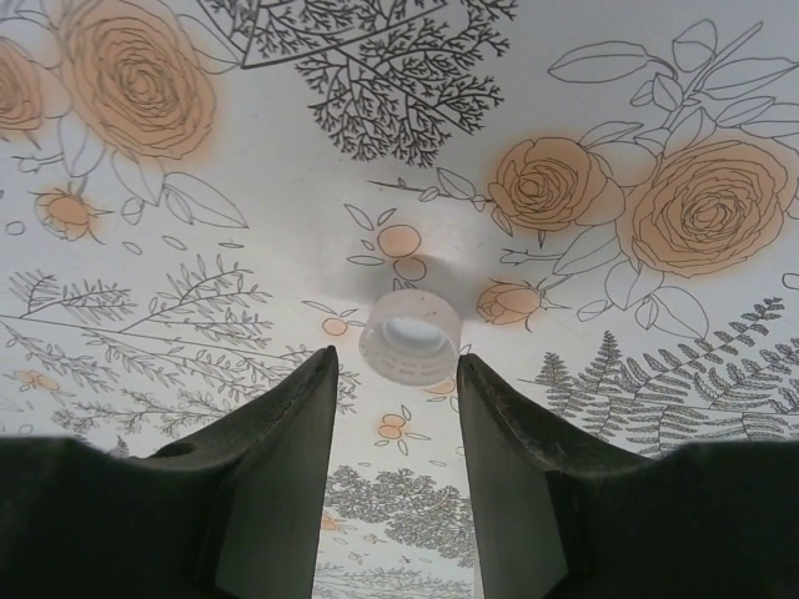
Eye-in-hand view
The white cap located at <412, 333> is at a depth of 15.3 centimeters.
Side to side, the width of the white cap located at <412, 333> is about 2.9 centimeters.
